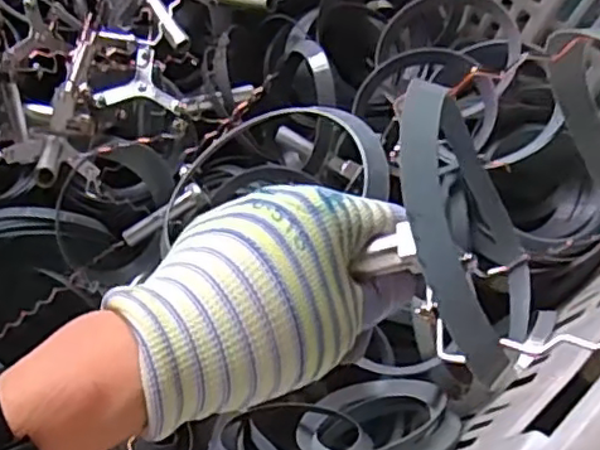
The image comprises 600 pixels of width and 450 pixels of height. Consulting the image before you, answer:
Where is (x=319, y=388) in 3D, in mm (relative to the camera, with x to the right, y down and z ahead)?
(15, 136, 592)

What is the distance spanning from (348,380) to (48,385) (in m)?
0.397

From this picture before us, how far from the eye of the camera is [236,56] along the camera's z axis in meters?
0.683

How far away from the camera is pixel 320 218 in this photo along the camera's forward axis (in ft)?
0.903

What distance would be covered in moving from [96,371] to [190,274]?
5.0 centimetres

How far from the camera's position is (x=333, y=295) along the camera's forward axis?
0.270 m

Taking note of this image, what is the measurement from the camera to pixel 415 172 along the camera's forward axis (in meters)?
0.238

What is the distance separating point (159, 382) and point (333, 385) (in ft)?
1.239

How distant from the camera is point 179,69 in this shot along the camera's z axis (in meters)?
0.646

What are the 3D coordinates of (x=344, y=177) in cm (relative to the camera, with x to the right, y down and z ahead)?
(3.5, -3.8, 61.2)

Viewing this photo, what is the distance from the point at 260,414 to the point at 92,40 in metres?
0.323

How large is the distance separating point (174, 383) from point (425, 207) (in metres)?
0.101

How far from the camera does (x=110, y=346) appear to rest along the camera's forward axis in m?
0.249

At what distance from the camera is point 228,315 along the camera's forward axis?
0.252 meters

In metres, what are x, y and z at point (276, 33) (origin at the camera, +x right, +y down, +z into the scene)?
(-0.024, -0.173, 0.680)

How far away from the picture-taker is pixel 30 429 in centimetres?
22.6

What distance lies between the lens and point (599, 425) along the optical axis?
0.377 metres
